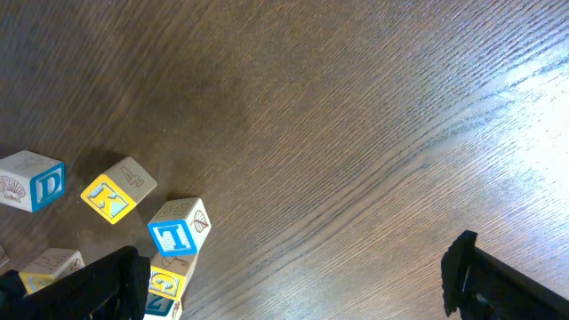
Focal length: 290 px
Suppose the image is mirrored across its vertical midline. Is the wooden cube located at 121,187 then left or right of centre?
Right
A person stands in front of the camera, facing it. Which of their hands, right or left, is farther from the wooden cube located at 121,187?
Left
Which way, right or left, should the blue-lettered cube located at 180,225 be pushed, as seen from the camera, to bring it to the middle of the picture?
Right
